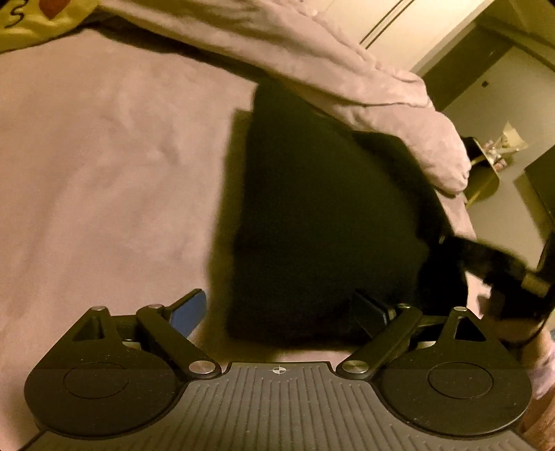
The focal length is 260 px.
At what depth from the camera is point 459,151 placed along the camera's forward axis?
617 mm

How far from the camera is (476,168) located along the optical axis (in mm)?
1809

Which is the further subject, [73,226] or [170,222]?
[170,222]

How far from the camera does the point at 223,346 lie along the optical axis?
0.178m

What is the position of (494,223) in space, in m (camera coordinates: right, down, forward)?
(1.865, -0.091, 1.694)

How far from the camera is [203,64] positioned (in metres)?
0.371

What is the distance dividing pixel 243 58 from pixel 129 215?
34.9cm

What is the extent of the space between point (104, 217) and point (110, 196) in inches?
0.83

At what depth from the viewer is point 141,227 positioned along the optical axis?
19.1 cm

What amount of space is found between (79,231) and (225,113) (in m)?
0.243

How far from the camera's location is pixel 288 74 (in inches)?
16.18

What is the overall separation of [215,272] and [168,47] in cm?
41.3

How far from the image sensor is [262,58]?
0.386m

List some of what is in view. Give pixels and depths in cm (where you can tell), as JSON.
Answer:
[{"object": "purple bed sheet", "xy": [103, 180], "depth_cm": 18.9}, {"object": "small black garment", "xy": [322, 222]}]

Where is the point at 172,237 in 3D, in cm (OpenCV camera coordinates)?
(-8.5, 0.3, 20.1)

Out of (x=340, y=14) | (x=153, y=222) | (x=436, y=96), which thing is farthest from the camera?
(x=436, y=96)

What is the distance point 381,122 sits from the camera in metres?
0.508
